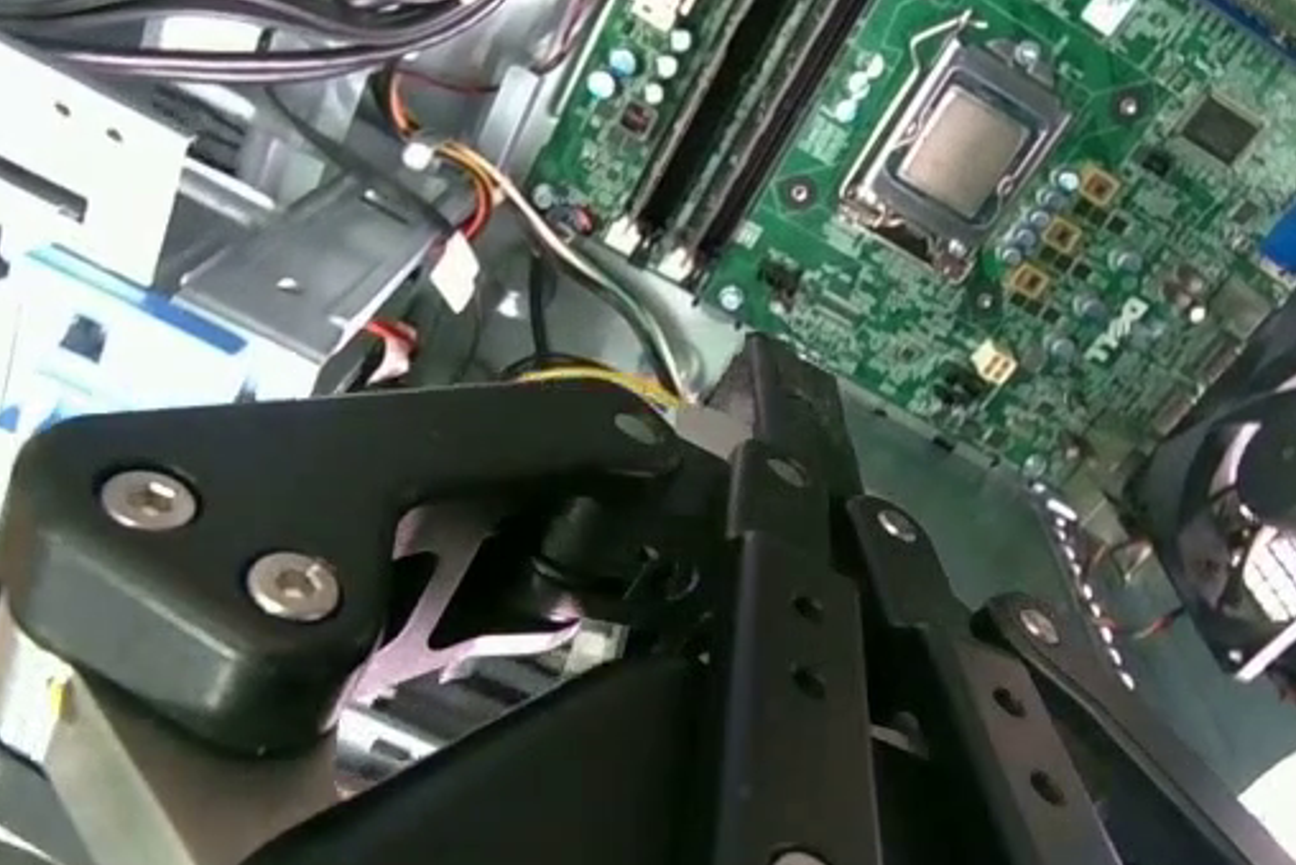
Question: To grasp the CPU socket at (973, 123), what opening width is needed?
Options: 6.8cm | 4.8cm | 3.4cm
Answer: 4.8cm

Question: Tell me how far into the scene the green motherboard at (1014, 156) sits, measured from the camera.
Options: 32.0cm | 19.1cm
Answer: 32.0cm

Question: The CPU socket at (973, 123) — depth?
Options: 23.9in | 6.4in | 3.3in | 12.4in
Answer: 12.4in

